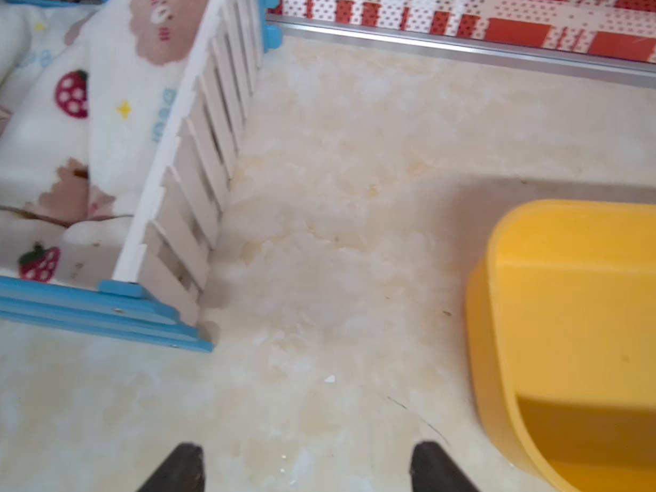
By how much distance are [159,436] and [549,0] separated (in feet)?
1.737

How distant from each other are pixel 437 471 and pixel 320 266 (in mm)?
208

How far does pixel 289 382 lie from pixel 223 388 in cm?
4.6

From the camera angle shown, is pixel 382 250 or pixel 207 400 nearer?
pixel 207 400

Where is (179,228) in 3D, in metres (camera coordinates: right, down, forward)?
(-0.088, -0.010, 0.208)

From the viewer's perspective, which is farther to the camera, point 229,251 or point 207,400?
point 229,251

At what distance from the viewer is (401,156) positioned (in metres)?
0.333

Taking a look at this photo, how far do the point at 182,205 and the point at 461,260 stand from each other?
213 millimetres

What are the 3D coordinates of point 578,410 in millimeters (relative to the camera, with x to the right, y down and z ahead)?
(169, 105, 253)

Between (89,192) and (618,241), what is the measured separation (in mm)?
386

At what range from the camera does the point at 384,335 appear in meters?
0.266

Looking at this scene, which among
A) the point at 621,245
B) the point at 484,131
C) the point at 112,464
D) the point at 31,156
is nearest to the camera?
the point at 112,464

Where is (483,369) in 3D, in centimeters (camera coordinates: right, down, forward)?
(9.5, 7.1, 22.6)

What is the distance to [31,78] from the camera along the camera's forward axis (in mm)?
295

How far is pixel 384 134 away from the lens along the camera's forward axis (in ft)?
1.123

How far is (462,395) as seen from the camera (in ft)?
0.832

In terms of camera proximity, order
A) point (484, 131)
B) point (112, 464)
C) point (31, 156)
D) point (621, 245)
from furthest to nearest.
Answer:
point (484, 131)
point (621, 245)
point (31, 156)
point (112, 464)

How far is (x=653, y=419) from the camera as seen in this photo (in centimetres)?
25.4

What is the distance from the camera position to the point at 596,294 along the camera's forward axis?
0.288 m

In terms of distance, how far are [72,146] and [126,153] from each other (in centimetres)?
4.0

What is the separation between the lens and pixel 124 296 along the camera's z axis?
0.534 feet

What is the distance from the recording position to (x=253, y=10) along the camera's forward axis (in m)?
0.320
